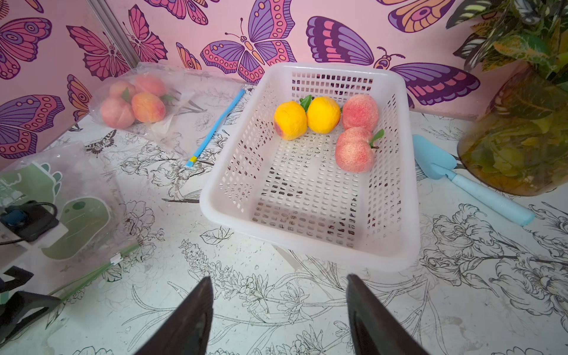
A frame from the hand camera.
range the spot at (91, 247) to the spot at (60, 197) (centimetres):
14.2
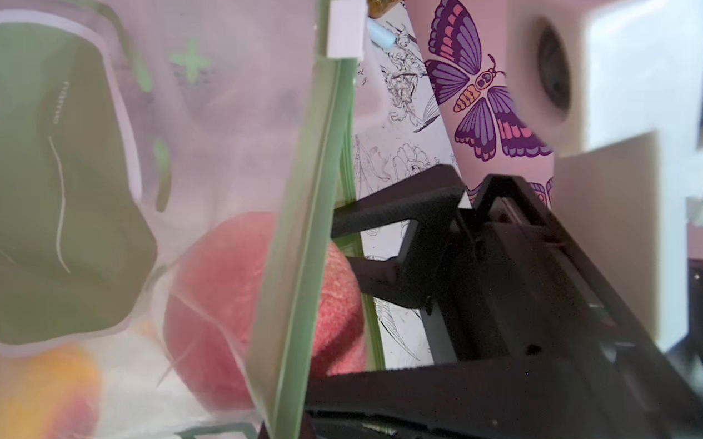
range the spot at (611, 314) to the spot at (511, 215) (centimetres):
5.0
